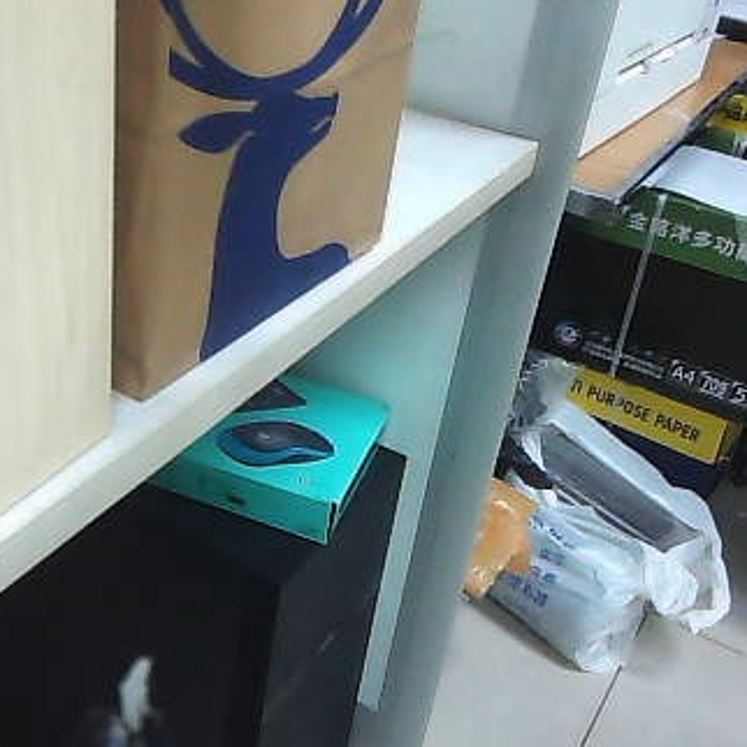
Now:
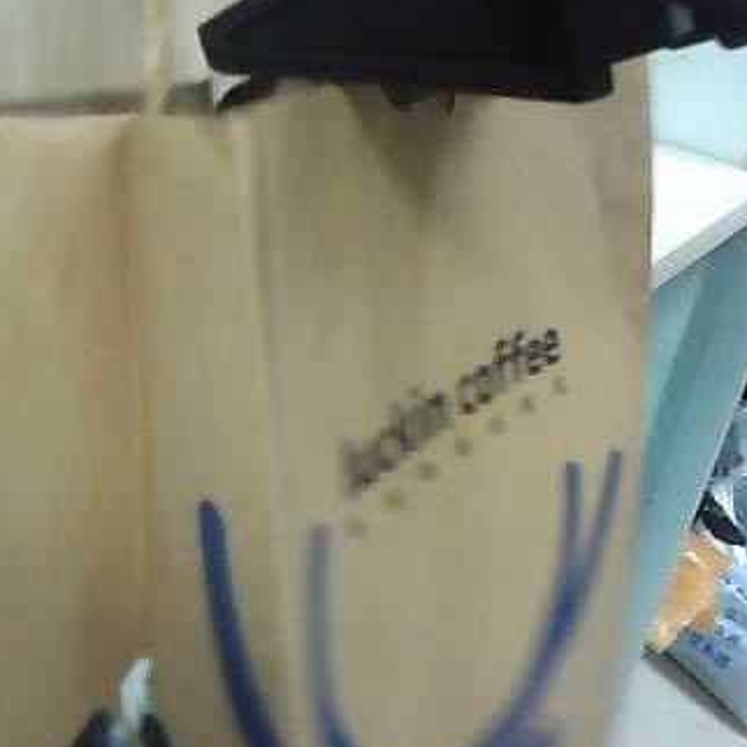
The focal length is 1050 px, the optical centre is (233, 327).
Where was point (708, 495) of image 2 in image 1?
[513, 445]
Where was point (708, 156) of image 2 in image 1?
[477, 126]
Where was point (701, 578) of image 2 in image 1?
[512, 524]
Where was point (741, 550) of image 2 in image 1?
[550, 494]
